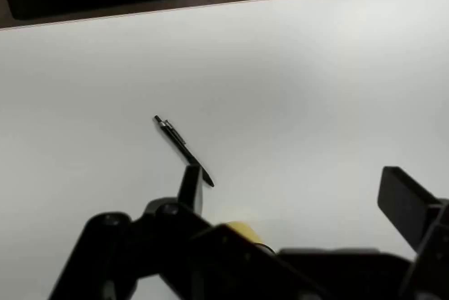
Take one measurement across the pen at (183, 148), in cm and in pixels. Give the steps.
Real size ≈ 13.6 cm
Opposite edges: (157, 115), (213, 186)
Apparent size = √((213 − 157)² + (186 − 115)²) = 90 px
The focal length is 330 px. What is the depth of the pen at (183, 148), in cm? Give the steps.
Depth = focal length × real size ÷ apparent size = 330 × 13.6 ÷ 90 = 49.9 cm
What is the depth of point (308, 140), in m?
0.543
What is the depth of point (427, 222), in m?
0.124
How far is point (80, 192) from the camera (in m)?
0.461
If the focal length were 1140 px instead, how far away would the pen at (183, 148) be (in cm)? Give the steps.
Depth = focal length × real size ÷ apparent size = 1140 × 13.6 ÷ 90 = 172.3 cm
